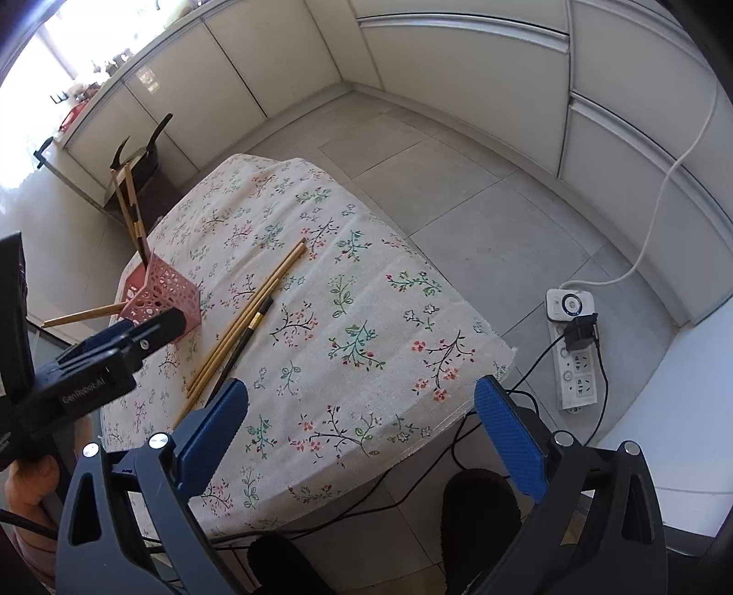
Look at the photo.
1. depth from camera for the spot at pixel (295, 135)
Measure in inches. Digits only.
41.4
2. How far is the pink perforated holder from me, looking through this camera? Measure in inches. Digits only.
11.5
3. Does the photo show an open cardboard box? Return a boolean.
False
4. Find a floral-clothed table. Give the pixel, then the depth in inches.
(367, 321), 10.0 inches
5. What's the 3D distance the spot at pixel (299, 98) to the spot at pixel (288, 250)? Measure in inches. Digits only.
45.3
